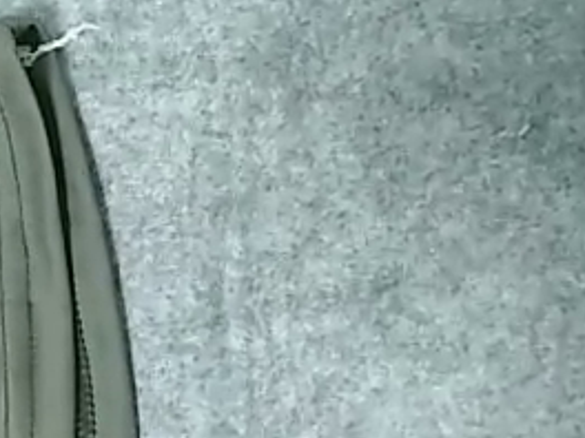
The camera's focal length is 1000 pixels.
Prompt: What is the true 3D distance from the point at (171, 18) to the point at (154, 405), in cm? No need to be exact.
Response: About 10 cm.

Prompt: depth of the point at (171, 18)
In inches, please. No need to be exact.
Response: I'd say 10 in.

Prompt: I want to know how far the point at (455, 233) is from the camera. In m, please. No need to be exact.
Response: That's 0.26 m.

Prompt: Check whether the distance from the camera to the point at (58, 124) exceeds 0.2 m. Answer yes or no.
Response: Yes.

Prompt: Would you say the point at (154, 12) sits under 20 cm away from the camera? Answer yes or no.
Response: No.

